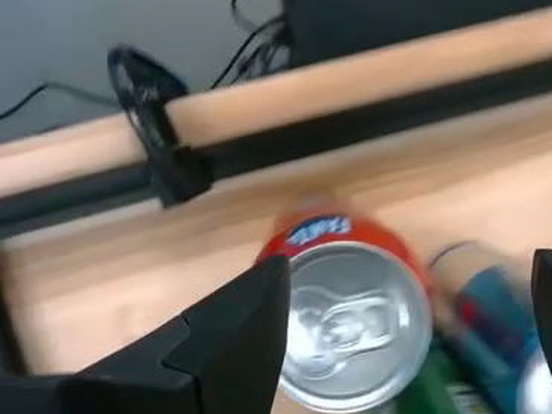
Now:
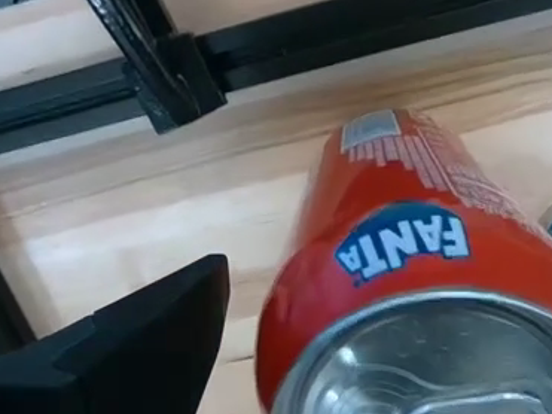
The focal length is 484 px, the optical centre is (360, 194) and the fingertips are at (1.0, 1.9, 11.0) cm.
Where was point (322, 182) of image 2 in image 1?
[274, 234]
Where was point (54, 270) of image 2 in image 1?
[61, 323]
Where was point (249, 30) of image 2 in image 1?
[228, 143]
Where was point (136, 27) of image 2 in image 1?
[158, 139]
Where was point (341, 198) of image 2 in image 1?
[294, 225]
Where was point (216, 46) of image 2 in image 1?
[206, 153]
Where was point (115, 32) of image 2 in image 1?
[146, 141]
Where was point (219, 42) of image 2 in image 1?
[208, 150]
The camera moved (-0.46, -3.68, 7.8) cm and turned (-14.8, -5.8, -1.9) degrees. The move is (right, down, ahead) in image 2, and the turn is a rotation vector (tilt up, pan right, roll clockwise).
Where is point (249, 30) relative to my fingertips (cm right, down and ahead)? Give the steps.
Same point in image 1: (228, 143)
Lens distortion: small
Without the rotation = (228, 143) rotated by (14.8, 5.8, 1.9) degrees = (277, 9)
Parallax in x = 277 - 249 = 28 px
Pixels from centre = 277 - 360 = -83 px
Depth = (focal length × move right - pixels from centre × move ahead) / parallax = (484 × (-0.46) - (-83) × 7.8) / 28 = (-222.64 - (-647.4)) / 28 = 424.76 / 28 = 15.2 cm
Right of the camera = (x - centre x) × depth / focal length = (249 - 360) × 15.2 / 484 = -3.5 cm
Down from the camera = (y - centre y) × depth / focal length = (30 - 194) × 15.2 / 484 = -5.2 cm
Offset = (right, down, depth) - fingertips = (-3.5, -5.2, 15.2) - (1.0, 1.9, 11.0) = (-4.5, -7.1, 4.2) cm
Between the fingers? no
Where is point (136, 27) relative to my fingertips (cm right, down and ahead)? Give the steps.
Same point in image 1: (158, 139)
Lens distortion: small
Without the rotation = (158, 139) rotated by (14.8, 5.8, 1.9) degrees = (206, 4)
Parallax in x = 206 - 136 = 70 px
Pixels from centre = 206 - 360 = -154 px
Depth = (focal length × move right - pixels from centre × move ahead) / parallax = (484 × (-0.46) - (-154) × 7.8) / 70 = (-222.64 - (-1201.2)) / 70 = 978.56 / 70 = 14.0 cm
Right of the camera = (x - centre x) × depth / focal length = (136 - 360) × 14.0 / 484 = -6.5 cm
Down from the camera = (y - centre y) × depth / focal length = (27 - 194) × 14.0 / 484 = -4.8 cm
Offset = (right, down, depth) - fingertips = (-6.5, -4.8, 14.0) - (1.0, 1.9, 11.0) = (-7.5, -6.7, 3.0) cm
Between the fingers? no
